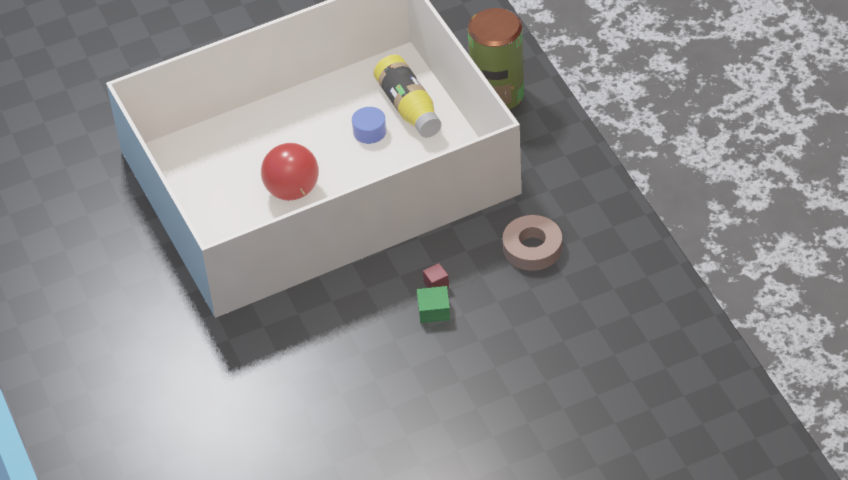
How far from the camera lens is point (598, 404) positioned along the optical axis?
2.589m

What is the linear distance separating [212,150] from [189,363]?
1.077 ft

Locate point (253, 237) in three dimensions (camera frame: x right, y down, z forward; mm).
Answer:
(-192, -3, 2633)

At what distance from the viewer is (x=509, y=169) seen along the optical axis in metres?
2.758

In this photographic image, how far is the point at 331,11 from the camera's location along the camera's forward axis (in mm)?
2873

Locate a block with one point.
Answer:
[433, 304]

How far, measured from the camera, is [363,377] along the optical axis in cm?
263.1

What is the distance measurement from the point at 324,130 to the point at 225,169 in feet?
0.438

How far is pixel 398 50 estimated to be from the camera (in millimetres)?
2966

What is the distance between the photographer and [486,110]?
2.790m

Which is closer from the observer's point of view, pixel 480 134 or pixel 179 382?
pixel 179 382

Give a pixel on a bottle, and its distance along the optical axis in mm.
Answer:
(407, 95), 2855 mm

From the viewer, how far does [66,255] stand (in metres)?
2.773

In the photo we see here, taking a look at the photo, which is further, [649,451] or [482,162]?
[482,162]

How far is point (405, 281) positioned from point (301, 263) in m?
0.123

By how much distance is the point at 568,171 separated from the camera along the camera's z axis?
9.250ft

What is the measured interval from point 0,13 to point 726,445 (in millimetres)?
1146

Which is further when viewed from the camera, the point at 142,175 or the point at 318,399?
the point at 142,175

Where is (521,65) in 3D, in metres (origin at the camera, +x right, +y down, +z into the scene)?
(0.119, -0.213, 2.852)
